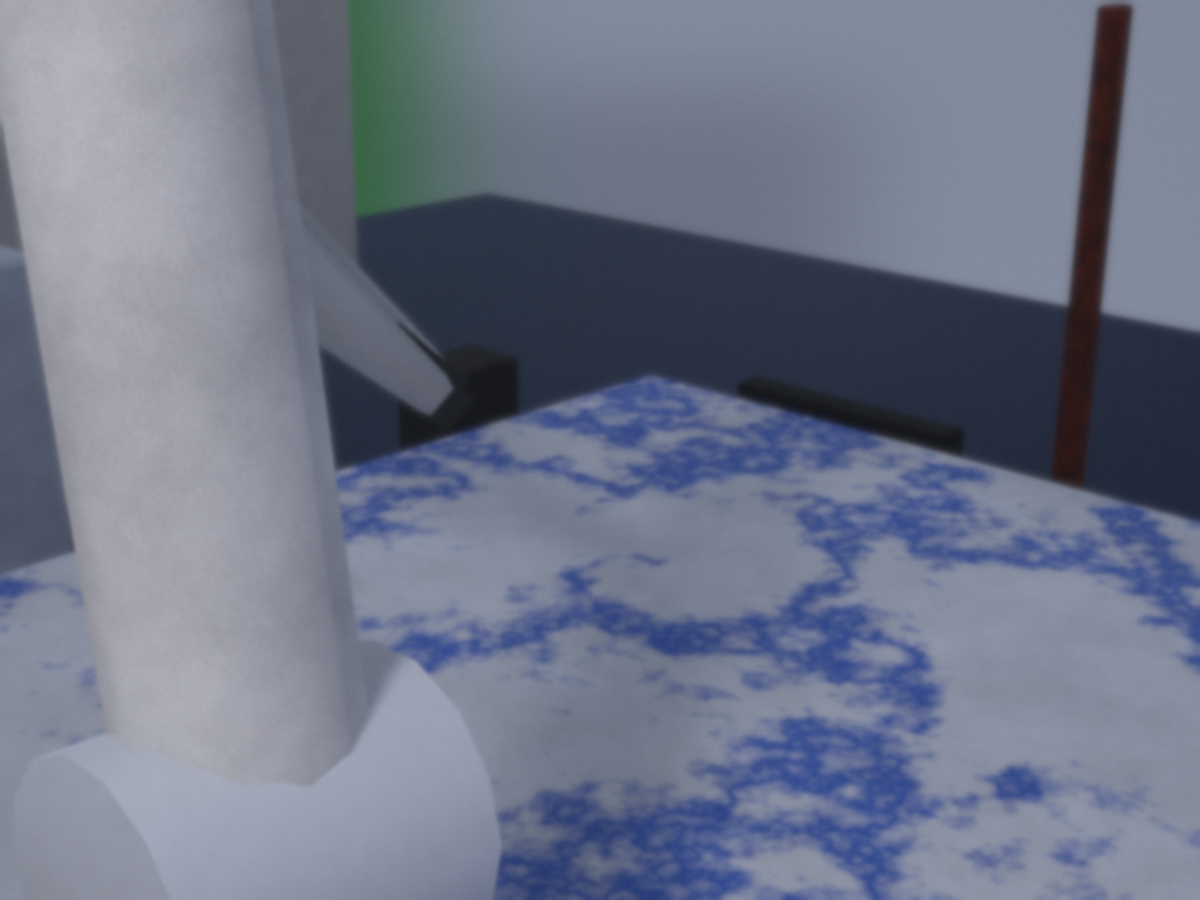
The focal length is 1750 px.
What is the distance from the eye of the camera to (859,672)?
2.817ft

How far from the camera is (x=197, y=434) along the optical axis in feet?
1.30

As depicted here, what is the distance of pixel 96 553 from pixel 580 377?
12.687 feet

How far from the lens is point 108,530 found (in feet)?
1.33

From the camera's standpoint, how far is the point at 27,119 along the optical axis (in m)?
0.39

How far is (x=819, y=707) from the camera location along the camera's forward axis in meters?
0.82

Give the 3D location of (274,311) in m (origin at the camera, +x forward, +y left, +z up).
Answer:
(0.405, 0.075, 0.032)

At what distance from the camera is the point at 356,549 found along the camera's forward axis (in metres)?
1.00

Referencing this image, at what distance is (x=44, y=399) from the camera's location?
1249mm

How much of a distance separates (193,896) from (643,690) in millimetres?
458

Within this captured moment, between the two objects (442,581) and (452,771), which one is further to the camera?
(442,581)

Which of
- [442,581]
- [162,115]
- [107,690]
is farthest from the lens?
[442,581]

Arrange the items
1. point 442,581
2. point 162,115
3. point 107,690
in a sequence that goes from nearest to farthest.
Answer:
point 162,115
point 107,690
point 442,581

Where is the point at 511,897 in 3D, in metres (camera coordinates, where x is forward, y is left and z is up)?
(0.673, 0.034, -0.172)

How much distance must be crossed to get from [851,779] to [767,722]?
0.06 metres

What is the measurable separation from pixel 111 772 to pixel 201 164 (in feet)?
0.47

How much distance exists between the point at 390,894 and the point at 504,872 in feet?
0.87

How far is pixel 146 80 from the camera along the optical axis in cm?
38.0

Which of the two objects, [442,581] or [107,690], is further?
[442,581]

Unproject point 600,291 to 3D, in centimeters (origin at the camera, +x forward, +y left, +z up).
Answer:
(509.5, -0.1, 46.0)

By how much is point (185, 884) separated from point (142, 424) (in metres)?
0.10

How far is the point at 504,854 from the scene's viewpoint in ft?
2.30

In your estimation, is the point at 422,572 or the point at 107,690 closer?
the point at 107,690
